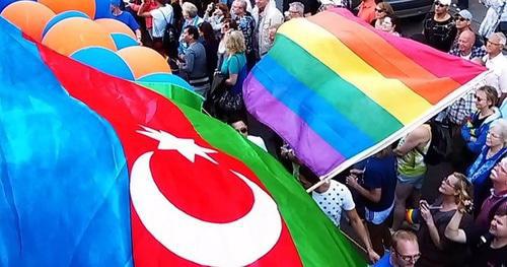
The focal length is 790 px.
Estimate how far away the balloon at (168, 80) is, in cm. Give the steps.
Edges: (136, 79), (193, 89)
Real span ≈ 36.3 cm
Span in pixels = √((193 − 136)² + (89 − 79)²) = 58 px
Distance from the camera = focal length × real span / span in pixels = 790 × 36.3 / 58 = 494.4 cm
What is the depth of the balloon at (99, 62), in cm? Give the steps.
Edges: (73, 52), (134, 79)
Real span ≈ 39.5 cm
Span in pixels = √((134 − 73)² + (79 − 52)²) = 67 px
Distance from the camera = focal length × real span / span in pixels = 790 × 39.5 / 67 = 465.7 cm
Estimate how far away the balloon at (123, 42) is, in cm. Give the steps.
Edges: (110, 34), (139, 44)
Real span ≈ 22.0 cm
Span in pixels = √((139 − 110)² + (44 − 34)²) = 31 px
Distance from the camera = focal length × real span / span in pixels = 790 × 22.0 / 31 = 560.6 cm
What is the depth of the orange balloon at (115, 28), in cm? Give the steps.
Edges: (94, 20), (135, 37)
Real span ≈ 33.2 cm
Span in pixels = √((135 − 94)² + (37 − 20)²) = 44 px
Distance from the camera = focal length × real span / span in pixels = 790 × 33.2 / 44 = 596.1 cm
